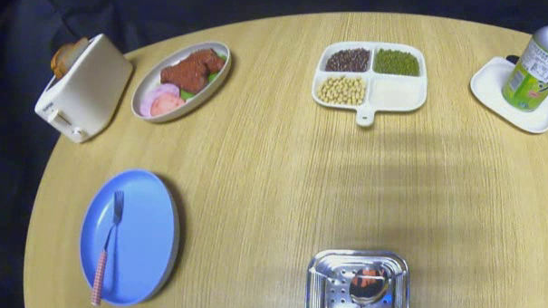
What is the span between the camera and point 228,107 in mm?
469

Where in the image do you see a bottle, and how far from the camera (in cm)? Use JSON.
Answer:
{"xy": [542, 63], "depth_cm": 23.4}

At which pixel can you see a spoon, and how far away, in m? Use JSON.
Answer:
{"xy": [367, 287], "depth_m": 0.258}

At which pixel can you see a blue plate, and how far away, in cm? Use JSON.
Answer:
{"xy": [142, 255], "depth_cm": 37.1}

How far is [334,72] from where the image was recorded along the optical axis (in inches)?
16.69

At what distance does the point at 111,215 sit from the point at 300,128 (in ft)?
1.09

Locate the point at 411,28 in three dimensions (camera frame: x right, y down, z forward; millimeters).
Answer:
(227, -284, 469)

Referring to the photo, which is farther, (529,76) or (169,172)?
(169,172)

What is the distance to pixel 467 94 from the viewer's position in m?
0.36

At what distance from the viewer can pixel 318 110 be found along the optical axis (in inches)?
16.12

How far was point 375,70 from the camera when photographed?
40.7 cm

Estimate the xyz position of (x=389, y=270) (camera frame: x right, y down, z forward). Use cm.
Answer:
(11.2, 13.3, 25.8)

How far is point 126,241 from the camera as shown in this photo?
394 millimetres

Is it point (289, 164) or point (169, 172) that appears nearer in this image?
point (289, 164)

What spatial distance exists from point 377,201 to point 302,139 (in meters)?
0.14

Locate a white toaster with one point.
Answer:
(83, 91)

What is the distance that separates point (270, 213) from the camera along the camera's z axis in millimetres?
348

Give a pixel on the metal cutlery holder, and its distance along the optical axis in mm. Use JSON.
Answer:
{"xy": [328, 302], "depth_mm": 266}

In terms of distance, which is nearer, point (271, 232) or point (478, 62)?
point (271, 232)

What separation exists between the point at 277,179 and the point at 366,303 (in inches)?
7.75

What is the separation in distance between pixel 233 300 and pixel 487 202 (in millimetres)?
330

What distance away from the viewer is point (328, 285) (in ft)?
0.90

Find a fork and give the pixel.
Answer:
(103, 255)
